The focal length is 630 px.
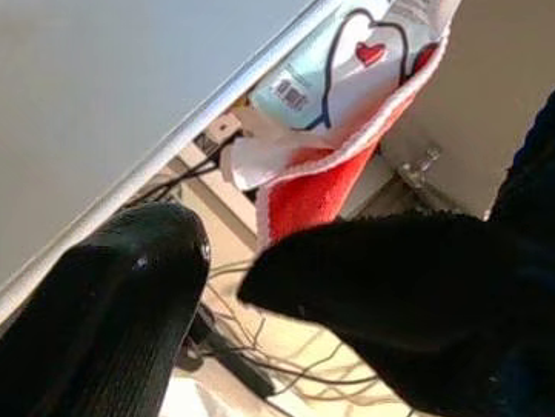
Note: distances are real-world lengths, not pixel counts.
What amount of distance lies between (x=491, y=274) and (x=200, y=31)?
0.25 m

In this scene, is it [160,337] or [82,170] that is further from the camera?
[82,170]

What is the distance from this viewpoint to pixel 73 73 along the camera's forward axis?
0.30 meters

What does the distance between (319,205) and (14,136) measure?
9.07 inches

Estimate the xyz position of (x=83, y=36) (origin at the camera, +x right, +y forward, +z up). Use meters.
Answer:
(-0.090, 0.297, 0.081)

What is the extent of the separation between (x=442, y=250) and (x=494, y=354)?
2.1cm

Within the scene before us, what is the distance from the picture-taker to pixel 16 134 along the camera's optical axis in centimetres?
30.0

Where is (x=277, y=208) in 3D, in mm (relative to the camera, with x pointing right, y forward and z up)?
(2, 477, 0)

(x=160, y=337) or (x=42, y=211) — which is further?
(x=42, y=211)

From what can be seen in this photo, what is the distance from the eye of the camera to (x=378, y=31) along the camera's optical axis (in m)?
0.47

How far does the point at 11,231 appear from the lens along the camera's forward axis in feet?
1.02

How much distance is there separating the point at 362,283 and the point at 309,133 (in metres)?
0.36

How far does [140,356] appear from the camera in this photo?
7.9cm

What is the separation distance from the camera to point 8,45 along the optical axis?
0.948 feet

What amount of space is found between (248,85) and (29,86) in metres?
0.10

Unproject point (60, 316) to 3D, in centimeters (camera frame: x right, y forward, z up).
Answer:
(-2.3, 7.0, -1.1)

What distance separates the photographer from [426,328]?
9.9 cm

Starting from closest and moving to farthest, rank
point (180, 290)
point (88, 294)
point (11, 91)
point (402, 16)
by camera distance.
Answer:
point (88, 294), point (180, 290), point (11, 91), point (402, 16)

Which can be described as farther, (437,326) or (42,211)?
(42,211)

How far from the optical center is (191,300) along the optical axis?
9.9cm

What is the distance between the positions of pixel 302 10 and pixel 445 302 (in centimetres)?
26.2

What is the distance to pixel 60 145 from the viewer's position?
306 millimetres

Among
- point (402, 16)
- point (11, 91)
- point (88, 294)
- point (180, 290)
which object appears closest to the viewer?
point (88, 294)
